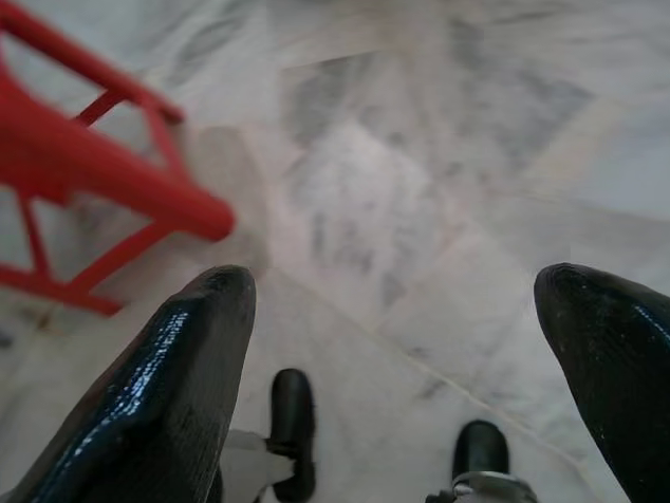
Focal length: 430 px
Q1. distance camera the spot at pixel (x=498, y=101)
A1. About 0.790 meters.

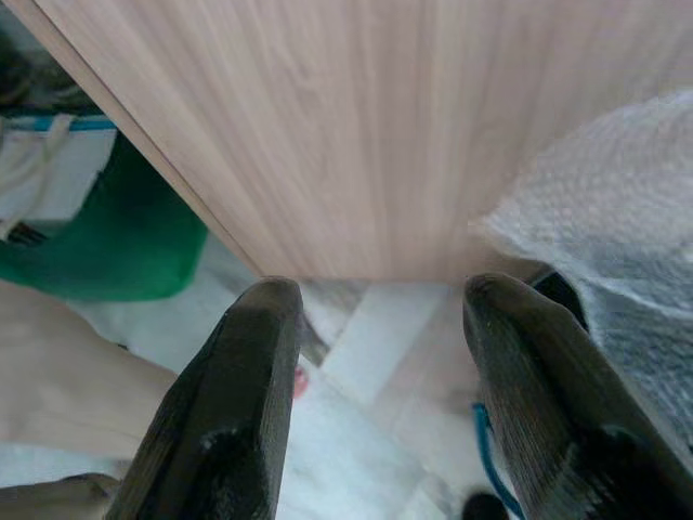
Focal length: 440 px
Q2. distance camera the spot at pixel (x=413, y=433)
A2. About 0.686 meters.

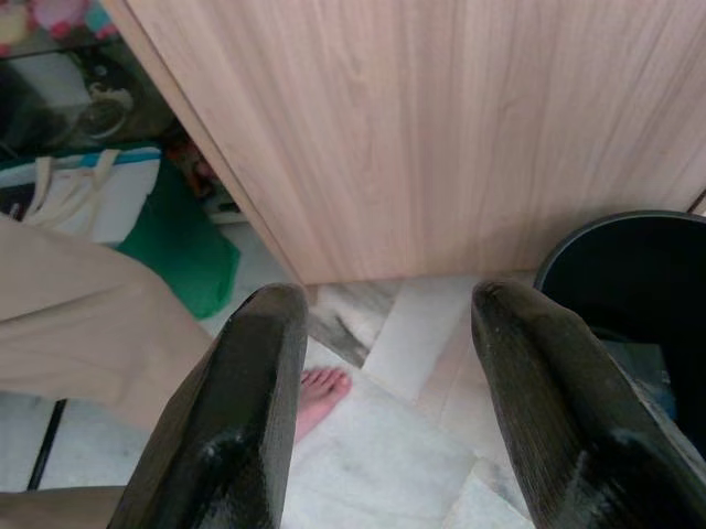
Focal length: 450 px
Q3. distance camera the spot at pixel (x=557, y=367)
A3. About 0.066 meters.

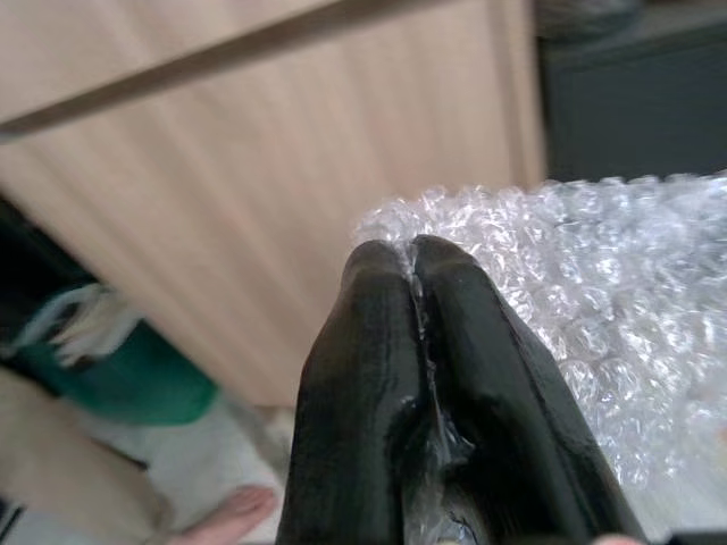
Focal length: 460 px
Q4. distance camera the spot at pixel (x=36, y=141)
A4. About 0.463 meters.

